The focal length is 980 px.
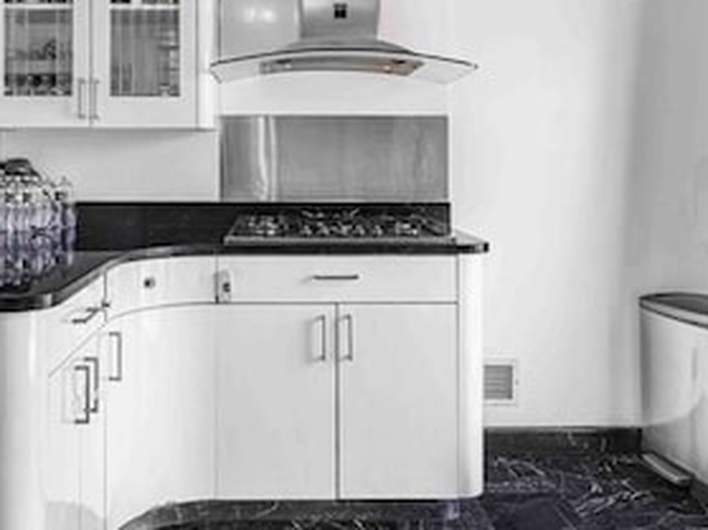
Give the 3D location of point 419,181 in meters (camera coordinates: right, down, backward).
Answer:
(0.25, -0.33, -3.82)

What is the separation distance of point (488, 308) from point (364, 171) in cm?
73

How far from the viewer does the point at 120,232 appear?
3.71m

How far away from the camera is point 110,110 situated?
11.1 feet

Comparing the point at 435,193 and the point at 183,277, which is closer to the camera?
the point at 183,277

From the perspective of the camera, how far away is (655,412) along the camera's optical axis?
387 cm

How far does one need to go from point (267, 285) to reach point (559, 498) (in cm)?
126

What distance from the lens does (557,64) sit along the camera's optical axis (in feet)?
12.8

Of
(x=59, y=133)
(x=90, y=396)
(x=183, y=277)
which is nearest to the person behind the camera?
(x=90, y=396)

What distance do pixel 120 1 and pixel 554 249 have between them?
6.26 ft

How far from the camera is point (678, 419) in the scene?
3.68m

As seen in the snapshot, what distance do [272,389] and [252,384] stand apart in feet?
0.22

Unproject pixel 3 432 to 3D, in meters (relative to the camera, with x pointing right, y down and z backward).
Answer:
(-0.67, 0.32, -1.82)

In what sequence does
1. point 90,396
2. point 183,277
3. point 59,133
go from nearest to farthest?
point 90,396 → point 183,277 → point 59,133

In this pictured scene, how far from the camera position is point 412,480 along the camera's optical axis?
10.5 feet

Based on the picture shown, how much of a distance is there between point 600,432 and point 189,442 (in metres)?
1.72

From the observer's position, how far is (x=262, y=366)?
124 inches

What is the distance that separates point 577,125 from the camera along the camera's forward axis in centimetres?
392

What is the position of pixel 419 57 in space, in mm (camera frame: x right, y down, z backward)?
(221, -714, -3372)

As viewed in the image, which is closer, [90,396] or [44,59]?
[90,396]

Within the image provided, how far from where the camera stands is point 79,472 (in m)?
2.28

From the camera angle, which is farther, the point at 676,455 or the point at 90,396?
the point at 676,455

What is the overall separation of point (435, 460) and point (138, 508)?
0.95m
